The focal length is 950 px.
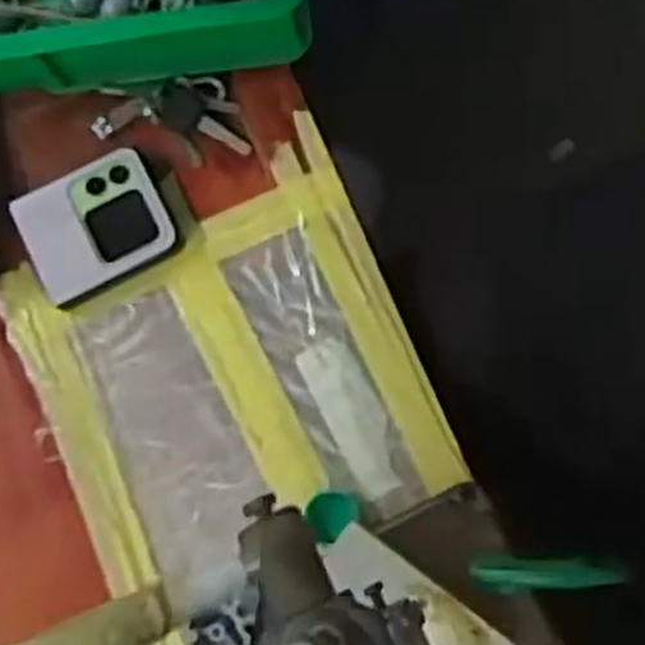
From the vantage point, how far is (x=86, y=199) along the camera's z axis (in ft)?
2.068

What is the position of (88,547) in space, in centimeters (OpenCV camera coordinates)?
(-13.8, 13.1, 61.1)

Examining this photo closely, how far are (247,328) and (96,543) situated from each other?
0.154m

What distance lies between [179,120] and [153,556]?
27.8 centimetres

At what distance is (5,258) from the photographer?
0.663m

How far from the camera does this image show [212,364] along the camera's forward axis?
62.1 centimetres

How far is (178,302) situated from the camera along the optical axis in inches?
24.84

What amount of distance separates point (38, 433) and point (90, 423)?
0.033 meters

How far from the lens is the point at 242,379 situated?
0.616m

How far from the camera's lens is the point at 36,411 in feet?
2.086

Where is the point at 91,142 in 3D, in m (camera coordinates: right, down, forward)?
(-0.157, -0.126, 0.665)

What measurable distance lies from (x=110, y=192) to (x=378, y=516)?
0.268m

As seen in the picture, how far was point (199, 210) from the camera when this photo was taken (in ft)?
2.116

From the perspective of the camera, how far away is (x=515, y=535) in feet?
2.152

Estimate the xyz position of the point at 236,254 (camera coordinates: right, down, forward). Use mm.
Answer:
(-55, -46, 630)

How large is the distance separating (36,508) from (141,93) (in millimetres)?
273

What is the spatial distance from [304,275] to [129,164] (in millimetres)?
138

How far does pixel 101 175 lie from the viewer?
24.95 inches
